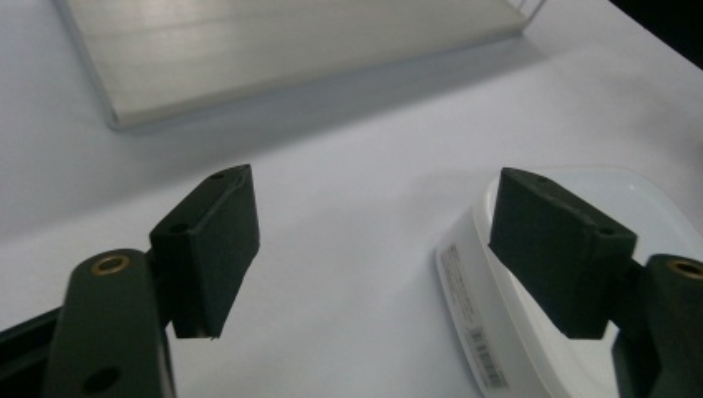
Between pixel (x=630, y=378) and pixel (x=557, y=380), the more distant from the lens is pixel (x=557, y=380).
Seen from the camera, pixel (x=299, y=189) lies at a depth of 215 mm.
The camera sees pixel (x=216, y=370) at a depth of 156 mm.
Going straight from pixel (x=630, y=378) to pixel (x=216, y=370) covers 149 mm.
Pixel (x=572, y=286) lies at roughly 77 mm from the camera.
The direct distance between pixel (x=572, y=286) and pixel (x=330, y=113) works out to 203 mm.
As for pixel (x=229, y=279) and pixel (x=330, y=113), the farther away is pixel (x=330, y=113).
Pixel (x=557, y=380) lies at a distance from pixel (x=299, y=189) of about 154 mm.
